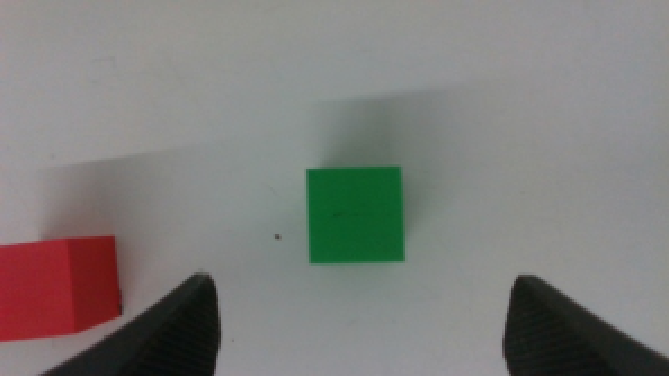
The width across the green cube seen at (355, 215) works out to 4.9 cm.
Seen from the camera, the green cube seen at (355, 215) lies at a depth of 24.5 cm.
